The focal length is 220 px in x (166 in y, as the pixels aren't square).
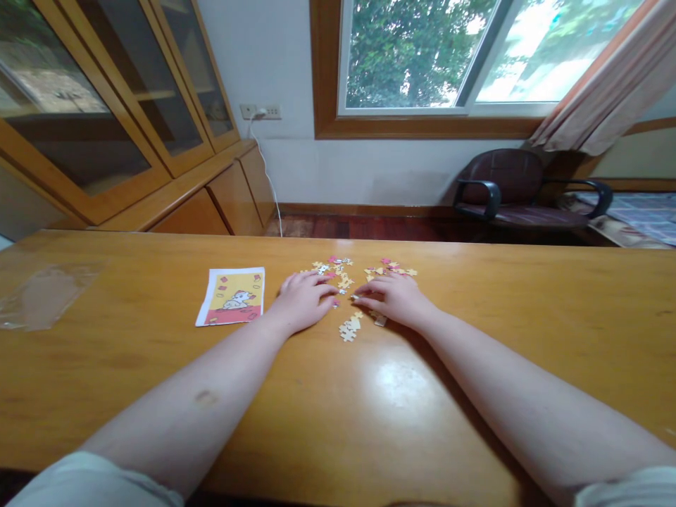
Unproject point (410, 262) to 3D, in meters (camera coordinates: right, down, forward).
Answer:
(0.157, 0.026, 0.503)

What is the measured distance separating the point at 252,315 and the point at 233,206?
98.2cm

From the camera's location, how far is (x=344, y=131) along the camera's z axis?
136.7cm

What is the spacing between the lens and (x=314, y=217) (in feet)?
6.189

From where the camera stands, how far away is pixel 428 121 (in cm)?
136.4

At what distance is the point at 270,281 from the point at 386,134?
1518 millimetres

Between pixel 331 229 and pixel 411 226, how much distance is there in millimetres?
721

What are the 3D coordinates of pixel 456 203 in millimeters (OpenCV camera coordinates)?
(819, -466, 1628)

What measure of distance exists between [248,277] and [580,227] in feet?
5.853

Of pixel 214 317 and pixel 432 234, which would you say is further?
pixel 432 234

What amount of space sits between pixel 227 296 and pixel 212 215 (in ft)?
2.282

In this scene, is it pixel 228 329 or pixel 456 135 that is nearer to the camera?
pixel 228 329

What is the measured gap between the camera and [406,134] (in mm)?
1425

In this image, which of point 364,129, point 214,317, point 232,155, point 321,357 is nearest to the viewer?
point 321,357

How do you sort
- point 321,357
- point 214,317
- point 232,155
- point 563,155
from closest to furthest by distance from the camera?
point 321,357
point 214,317
point 232,155
point 563,155

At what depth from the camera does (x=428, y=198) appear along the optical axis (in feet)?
5.970

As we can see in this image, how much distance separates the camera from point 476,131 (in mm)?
1434

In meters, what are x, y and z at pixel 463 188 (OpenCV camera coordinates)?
(0.805, -0.564, 1.507)

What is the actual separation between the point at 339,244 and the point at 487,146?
1.660m

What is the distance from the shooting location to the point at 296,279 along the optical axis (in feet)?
1.321

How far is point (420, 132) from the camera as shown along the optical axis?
1.421 metres

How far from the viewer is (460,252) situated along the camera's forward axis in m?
0.534

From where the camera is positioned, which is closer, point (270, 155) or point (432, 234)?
point (270, 155)
